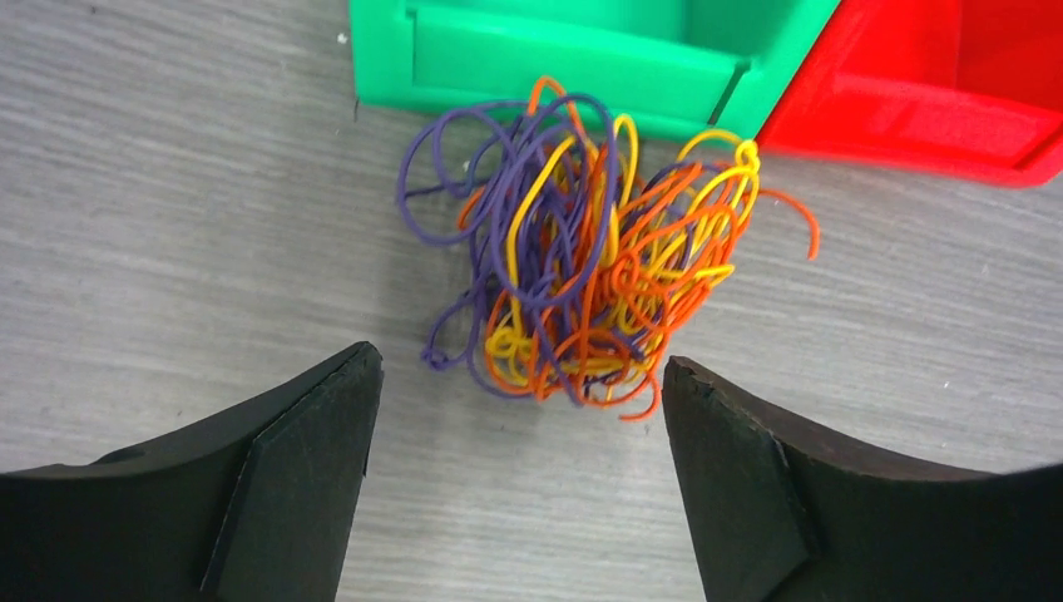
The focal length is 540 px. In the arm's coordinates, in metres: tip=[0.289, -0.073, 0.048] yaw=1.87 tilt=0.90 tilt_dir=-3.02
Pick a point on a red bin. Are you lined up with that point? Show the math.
Red bin: pixel (924, 93)
Spot straight below the gripper: (517, 367)
Gap right in the image ≈ 0.125 m
Gap up in the image ≈ 0.083 m
Image right, in the arm's axes = (cos(yaw), sin(yaw)) = (cos(1.87), sin(1.87)) = (-0.295, 0.956)
Image up, in the arm's axes = (-sin(yaw), cos(yaw)) = (-0.956, -0.295)
Move = gap right × image right + gap up × image up = 0.125 × (-0.295, 0.956) + 0.083 × (-0.956, -0.295) = (-0.116, 0.095) m
Target = tip + move = (0.289, -0.073) + (-0.116, 0.095) = (0.173, 0.022) m
Length of the move = √((-0.116)² + 0.095²) = 0.150 m
Lined up (within 0.02 m)? 0.150 ≥ 0.02, so no
